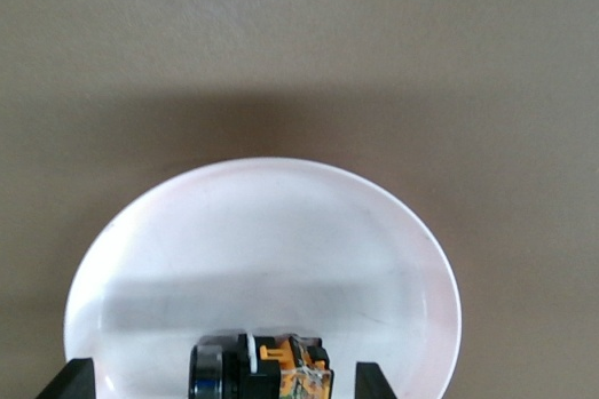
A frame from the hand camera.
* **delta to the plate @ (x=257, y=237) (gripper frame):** Right by 11 mm / up by 42 mm / forward by 49 mm.
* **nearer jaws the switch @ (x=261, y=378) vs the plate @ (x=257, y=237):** The switch.
